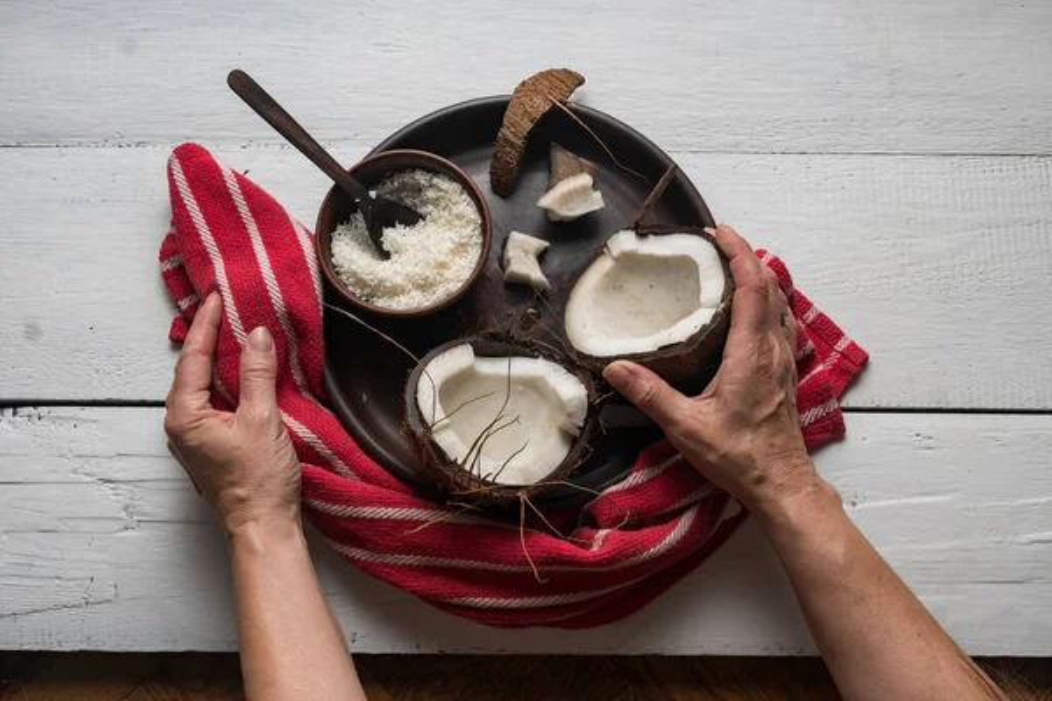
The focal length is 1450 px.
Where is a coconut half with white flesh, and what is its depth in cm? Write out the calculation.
Location: (498, 416)
Opposite edges: (407, 402), (591, 431)
Apparent span = sqrt((591 - 407)**2 + (431 - 402)**2) = 186 px
True span ~ 11.3 cm
Distance from the camera = focal length * true span / apparent span = 1450 * 11.3 / 186 = 88.1 cm
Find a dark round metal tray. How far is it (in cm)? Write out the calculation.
Location: (490, 297)
Opposite edges: (370, 454), (616, 121)
Apparent span = sqrt((616 - 370)**2 + (454 - 121)**2) = 414 px
True span ~ 26.8 cm
Distance from the camera = focal length * true span / apparent span = 1450 * 26.8 / 414 = 93.9 cm
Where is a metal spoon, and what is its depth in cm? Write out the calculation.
Location: (325, 162)
Opposite edges: (230, 72), (411, 225)
Apparent span = sqrt((411 - 230)**2 + (225 - 72)**2) = 237 px
True span ~ 14.5 cm
Distance from the camera = focal length * true span / apparent span = 1450 * 14.5 / 237 = 88.7 cm
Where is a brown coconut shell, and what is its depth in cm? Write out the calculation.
Location: (472, 481)
Opposite edges: (421, 449), (595, 398)
Apparent span = sqrt((595 - 421)**2 + (449 - 398)**2) = 181 px
True span ~ 10.8 cm
Distance from the camera = focal length * true span / apparent span = 1450 * 10.8 / 181 = 86.5 cm
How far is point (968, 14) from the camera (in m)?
1.005
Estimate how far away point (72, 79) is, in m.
0.982
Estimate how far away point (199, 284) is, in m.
0.916
